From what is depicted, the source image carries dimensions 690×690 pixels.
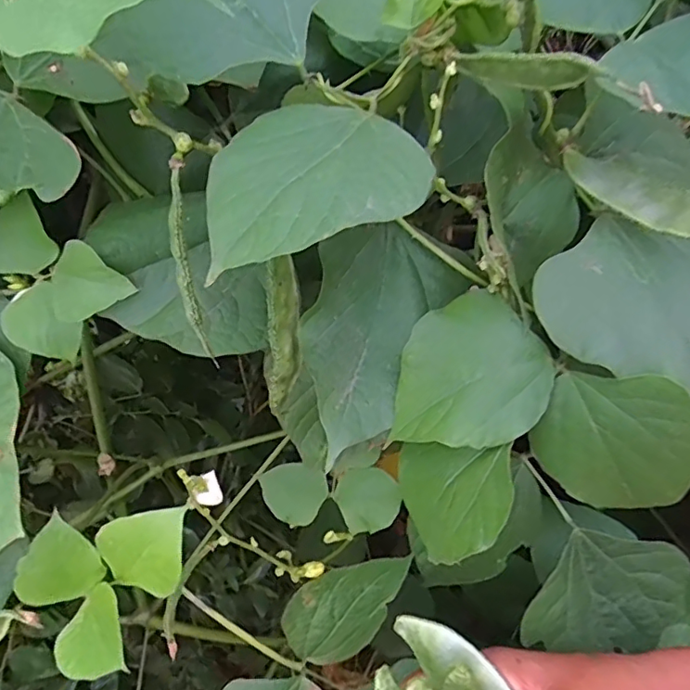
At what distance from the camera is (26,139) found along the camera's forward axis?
0.634ft

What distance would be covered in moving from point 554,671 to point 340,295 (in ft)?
0.660

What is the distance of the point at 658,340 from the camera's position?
0.616ft

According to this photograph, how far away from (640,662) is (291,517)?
18.7cm

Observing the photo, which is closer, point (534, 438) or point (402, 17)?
point (402, 17)

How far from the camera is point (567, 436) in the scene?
0.670 ft

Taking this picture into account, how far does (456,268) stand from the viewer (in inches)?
9.19

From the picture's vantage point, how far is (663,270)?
19.6 cm

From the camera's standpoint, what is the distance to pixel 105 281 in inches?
7.88

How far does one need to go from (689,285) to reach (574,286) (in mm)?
40

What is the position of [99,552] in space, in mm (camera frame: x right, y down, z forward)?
(-98, 82, 220)

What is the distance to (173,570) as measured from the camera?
21.5cm

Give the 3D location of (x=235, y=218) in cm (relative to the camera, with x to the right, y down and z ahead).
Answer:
(-2.9, -3.4, 14.7)

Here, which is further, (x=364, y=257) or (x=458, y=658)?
(x=458, y=658)

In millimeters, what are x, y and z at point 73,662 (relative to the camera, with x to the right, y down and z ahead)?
(-102, 120, 209)

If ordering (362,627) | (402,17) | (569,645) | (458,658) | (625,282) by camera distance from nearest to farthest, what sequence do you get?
1. (402,17)
2. (625,282)
3. (458,658)
4. (569,645)
5. (362,627)

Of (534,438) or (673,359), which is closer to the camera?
(673,359)

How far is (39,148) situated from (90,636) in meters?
0.182

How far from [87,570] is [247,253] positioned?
0.157m

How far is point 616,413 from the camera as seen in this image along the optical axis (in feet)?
0.625

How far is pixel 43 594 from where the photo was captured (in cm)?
21.7

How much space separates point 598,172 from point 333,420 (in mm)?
133

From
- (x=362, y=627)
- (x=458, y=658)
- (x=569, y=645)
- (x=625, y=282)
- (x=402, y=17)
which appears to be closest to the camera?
(x=402, y=17)
